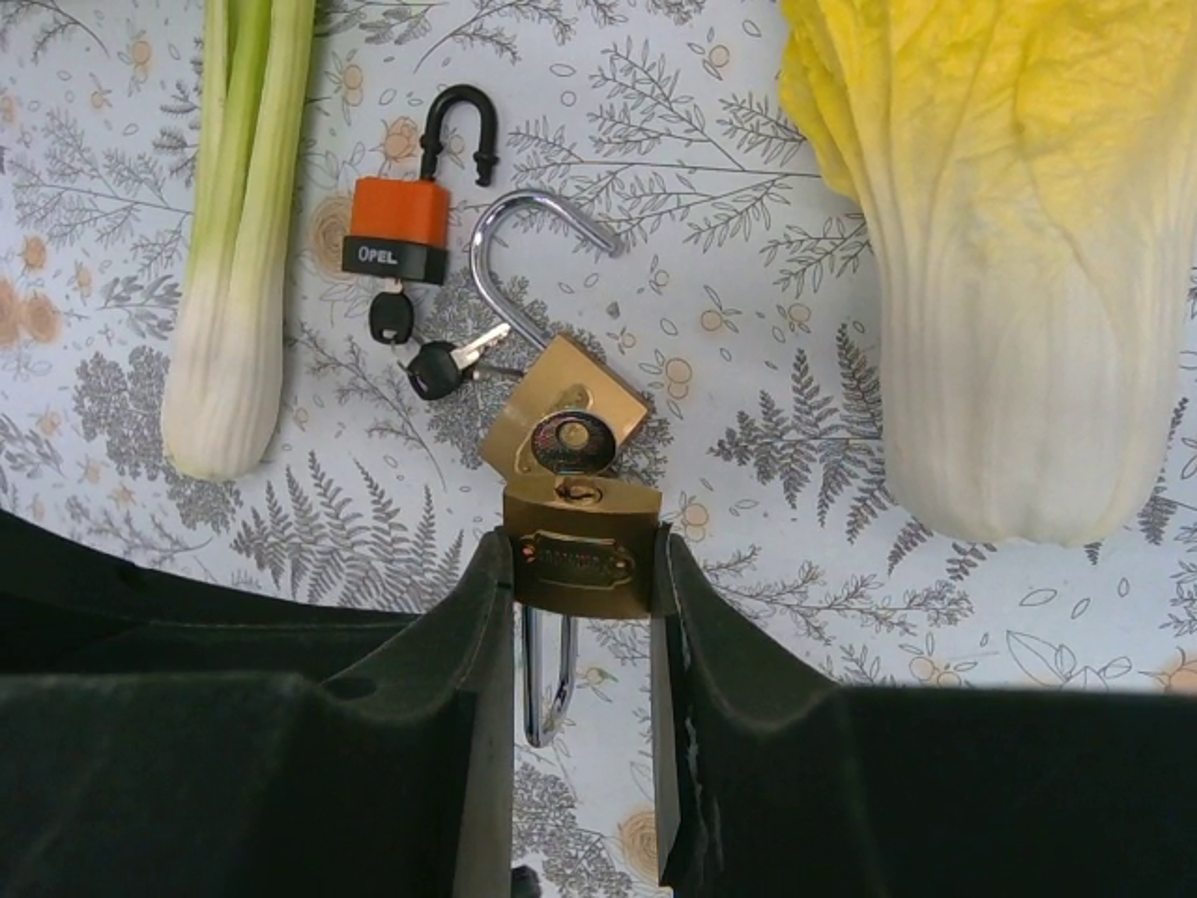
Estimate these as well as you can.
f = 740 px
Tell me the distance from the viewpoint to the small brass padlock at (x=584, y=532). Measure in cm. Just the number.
13

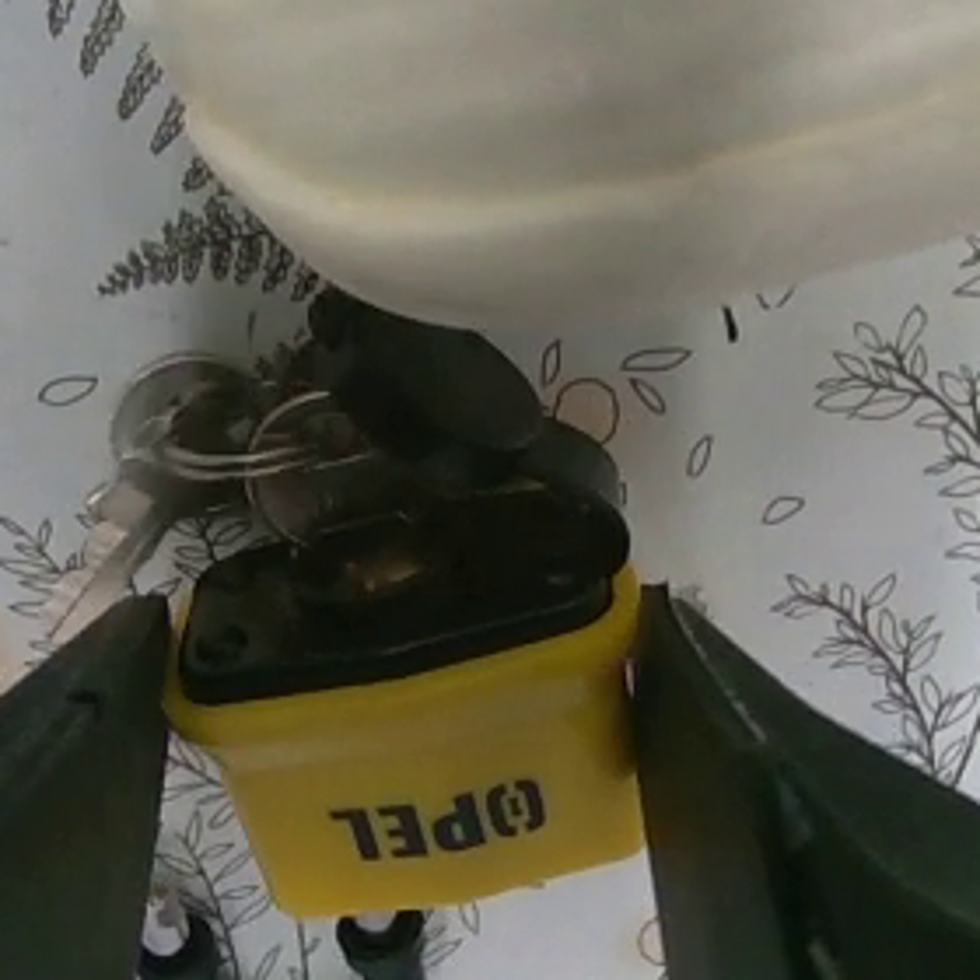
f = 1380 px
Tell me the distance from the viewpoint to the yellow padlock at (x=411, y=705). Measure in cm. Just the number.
14

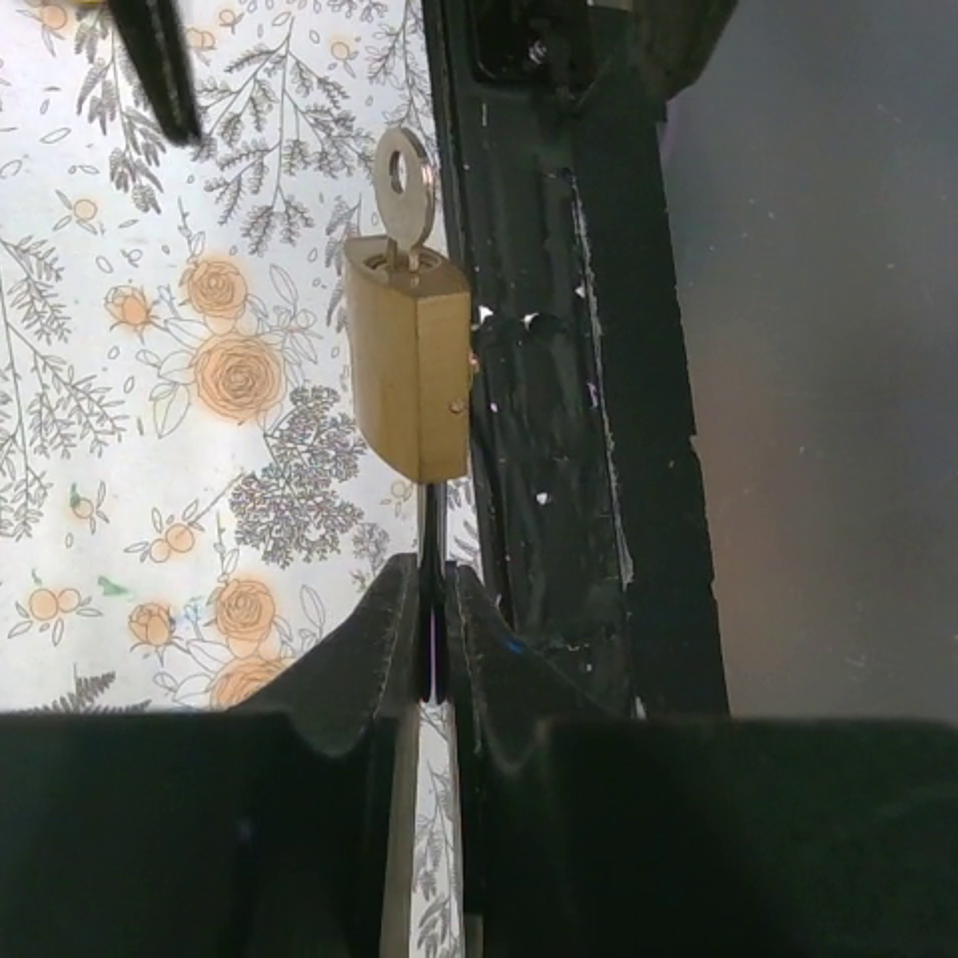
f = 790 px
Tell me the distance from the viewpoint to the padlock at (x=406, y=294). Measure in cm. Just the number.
9

